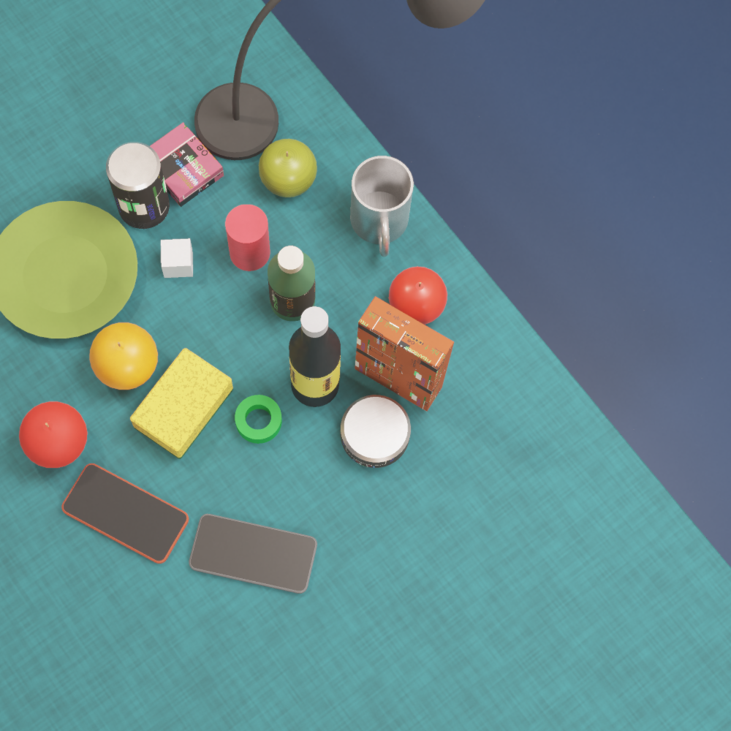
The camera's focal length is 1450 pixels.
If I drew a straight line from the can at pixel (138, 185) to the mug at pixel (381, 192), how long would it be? Measured in 3D, the distance from the can at pixel (138, 185) to the mug at pixel (381, 192) is 0.32 meters.
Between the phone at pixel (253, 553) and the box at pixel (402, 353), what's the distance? The straight-line distance between the phone at pixel (253, 553) and the box at pixel (402, 353) is 0.30 meters.
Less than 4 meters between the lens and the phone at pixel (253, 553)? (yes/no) Yes
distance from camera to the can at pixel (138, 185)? Seen from the camera, the can at pixel (138, 185) lies at a depth of 1.74 meters.
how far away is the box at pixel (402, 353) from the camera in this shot Relative to the camera, the box at pixel (402, 353) sits at a depth of 1.65 meters.
